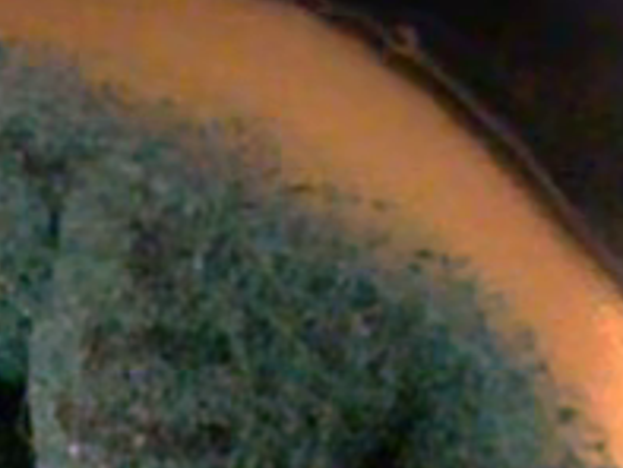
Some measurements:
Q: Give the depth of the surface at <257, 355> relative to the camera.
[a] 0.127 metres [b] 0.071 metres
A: b
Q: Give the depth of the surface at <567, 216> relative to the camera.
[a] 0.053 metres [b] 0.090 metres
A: b
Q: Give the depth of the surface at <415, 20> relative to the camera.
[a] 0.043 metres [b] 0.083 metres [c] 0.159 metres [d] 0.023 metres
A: b
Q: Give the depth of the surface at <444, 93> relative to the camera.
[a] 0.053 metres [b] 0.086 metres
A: b
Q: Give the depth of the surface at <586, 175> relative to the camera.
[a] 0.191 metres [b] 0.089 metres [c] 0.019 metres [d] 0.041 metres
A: b
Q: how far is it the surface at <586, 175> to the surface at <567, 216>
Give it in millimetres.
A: 4 millimetres
